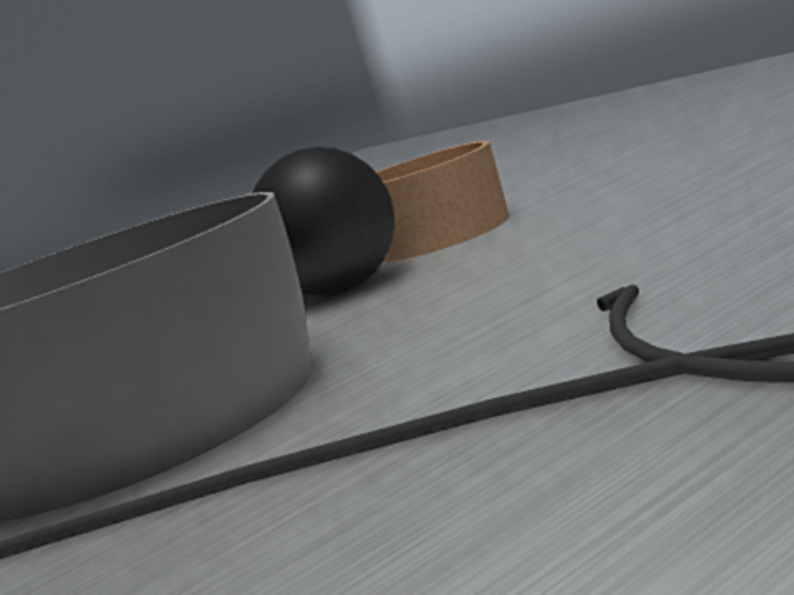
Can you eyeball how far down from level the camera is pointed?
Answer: roughly 12 degrees
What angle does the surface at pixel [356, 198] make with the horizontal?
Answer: roughly 76 degrees
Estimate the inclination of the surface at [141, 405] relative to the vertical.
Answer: roughly 8 degrees
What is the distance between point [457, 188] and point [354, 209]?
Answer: roughly 6 centimetres
